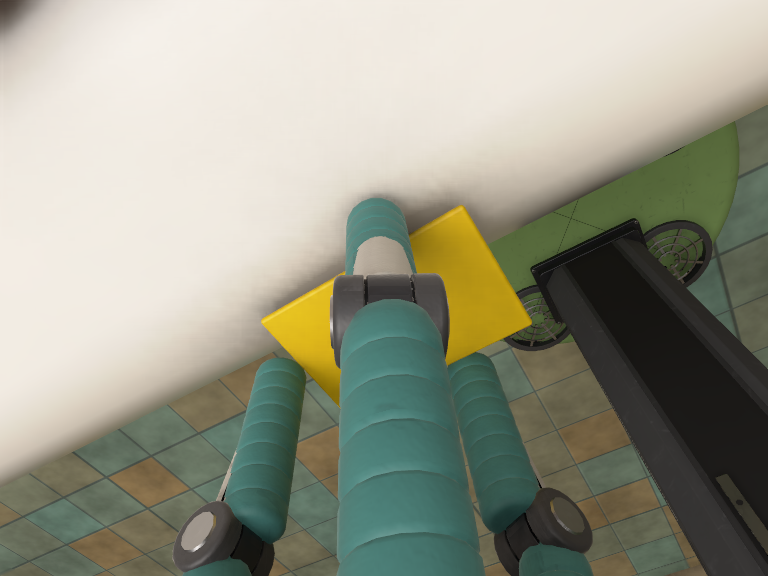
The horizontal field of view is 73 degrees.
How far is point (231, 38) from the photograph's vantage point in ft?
0.336

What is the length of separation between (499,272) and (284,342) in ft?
0.193

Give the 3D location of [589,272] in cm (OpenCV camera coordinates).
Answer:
(30.3, -2.3, 77.0)

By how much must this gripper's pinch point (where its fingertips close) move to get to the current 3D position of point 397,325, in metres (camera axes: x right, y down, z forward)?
(0.003, -0.012, -0.065)

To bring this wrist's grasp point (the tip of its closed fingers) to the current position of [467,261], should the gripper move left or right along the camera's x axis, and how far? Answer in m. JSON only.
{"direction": "right", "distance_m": 0.022}

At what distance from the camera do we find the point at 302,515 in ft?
5.025

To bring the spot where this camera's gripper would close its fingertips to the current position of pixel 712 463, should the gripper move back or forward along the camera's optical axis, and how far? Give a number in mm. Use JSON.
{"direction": "forward", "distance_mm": 351}

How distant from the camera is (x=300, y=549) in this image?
5.311ft

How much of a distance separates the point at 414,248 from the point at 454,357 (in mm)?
35

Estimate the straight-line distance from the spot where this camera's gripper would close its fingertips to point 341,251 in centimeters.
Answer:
2.8

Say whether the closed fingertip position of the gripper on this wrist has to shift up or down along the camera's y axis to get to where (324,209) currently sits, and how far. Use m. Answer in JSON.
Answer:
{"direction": "up", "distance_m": 0.035}

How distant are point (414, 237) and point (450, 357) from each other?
0.038 metres

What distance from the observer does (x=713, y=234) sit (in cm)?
82.2

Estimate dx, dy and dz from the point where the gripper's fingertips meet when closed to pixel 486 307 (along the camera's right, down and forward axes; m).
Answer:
(0.028, -0.012, 0.004)

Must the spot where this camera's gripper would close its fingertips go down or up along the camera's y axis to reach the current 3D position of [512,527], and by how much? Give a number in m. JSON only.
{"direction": "down", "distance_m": 0.033}

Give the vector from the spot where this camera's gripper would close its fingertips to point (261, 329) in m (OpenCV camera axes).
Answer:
(-0.033, -0.005, 0.017)

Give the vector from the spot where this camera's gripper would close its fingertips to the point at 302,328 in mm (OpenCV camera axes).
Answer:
(-20, -6, 7)

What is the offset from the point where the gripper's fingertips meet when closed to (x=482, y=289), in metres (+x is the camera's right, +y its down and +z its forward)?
(0.026, -0.016, 0.002)

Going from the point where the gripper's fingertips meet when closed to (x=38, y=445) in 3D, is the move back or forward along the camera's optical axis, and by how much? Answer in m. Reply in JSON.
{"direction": "forward", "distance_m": 0.039}

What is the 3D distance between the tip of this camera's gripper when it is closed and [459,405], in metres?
0.025
